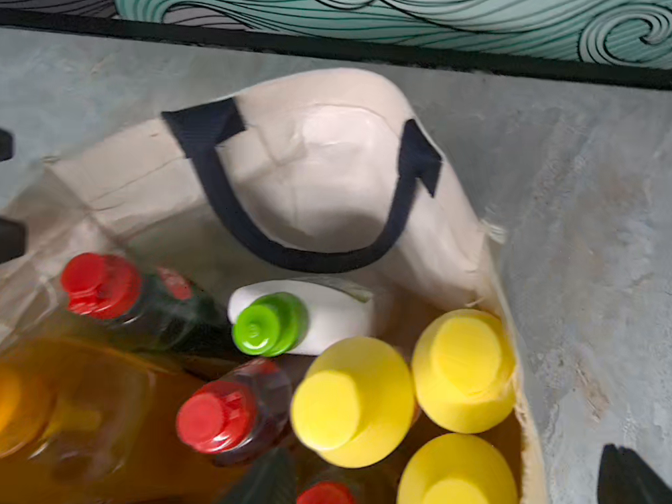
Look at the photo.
[request] Checking: how far is the dish soap bottles at (352, 402) from my camera right now? No need to be exact.
[reply] ~18 cm
[request] What depth would a depth sensor at the camera report for the shopping bag at (332, 161)? No need to be exact.
[reply] ~32 cm
[request] Depth of the point at (238, 45) from the viewer? No need to be exact.
[reply] ~56 cm
[request] Please report the distance between the lens and the point at (475, 483). No need to be exact.
[reply] ~17 cm
[request] Can you measure the dish soap bottles at (352, 402) to the point at (132, 318)? No need to be exact.
[reply] ~15 cm
[request] what depth is the point at (184, 131) at
No need to be exact.
[reply] ~26 cm
[request] how far away is the point at (297, 346) from the shopping bag at (332, 161)
No need to be exact.
[reply] ~12 cm
